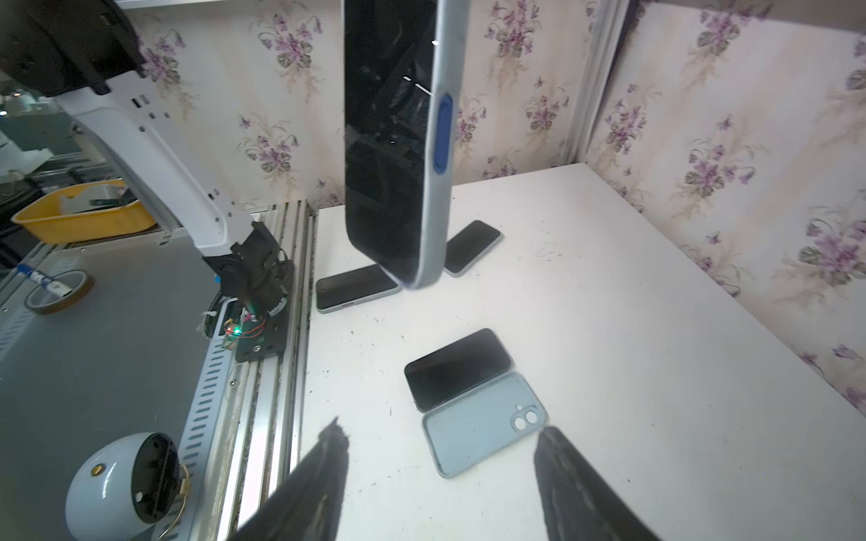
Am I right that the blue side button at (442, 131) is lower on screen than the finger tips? No.
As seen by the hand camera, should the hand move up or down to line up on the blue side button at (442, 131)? Looks like up.
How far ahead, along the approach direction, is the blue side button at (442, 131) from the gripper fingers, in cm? About 4.4cm.
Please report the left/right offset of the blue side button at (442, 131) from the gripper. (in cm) Best guess: 0.3cm right.
